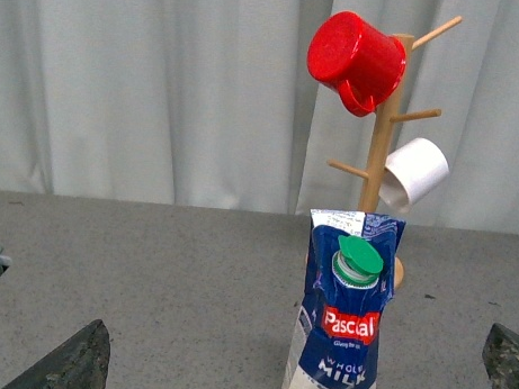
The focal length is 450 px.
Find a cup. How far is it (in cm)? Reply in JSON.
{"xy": [354, 60], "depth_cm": 39.5}
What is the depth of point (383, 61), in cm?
41.1
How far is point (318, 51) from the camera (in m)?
0.422
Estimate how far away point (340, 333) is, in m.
0.281
